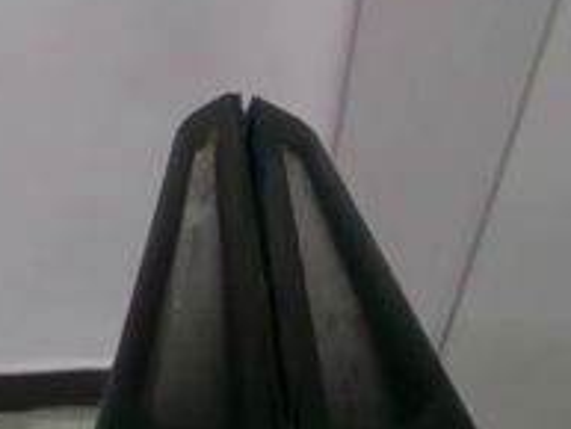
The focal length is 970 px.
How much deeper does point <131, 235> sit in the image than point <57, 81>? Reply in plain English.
0.151 metres more distance.

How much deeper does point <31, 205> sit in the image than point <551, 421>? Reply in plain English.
0.167 metres more distance.

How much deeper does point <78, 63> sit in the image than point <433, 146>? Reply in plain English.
0.170 metres more distance.

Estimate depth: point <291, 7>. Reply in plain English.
That's 0.814 metres.

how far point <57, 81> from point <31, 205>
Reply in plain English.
My estimate is 0.158 metres.

